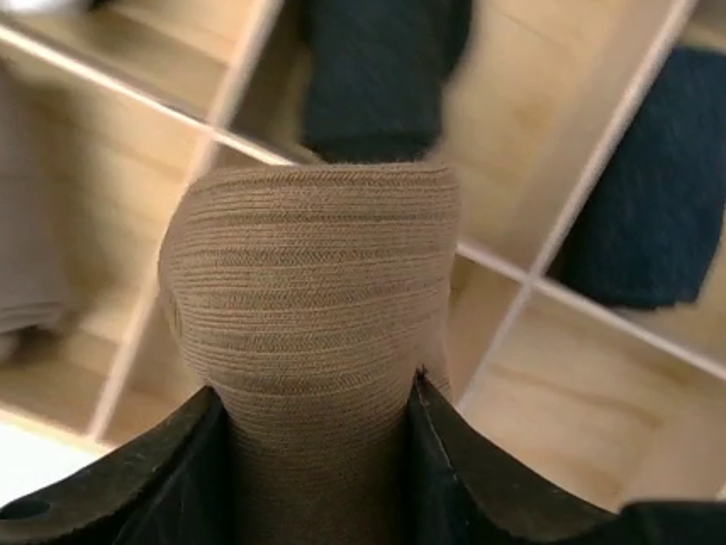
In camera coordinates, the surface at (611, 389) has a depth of 282 mm.
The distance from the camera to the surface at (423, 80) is 197 mm.
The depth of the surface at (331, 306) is 105 mm.
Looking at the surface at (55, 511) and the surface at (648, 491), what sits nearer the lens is the surface at (55, 511).
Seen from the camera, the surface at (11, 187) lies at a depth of 199 mm.
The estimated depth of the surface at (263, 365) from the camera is 108 mm.
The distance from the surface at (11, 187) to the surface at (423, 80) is 127 mm.
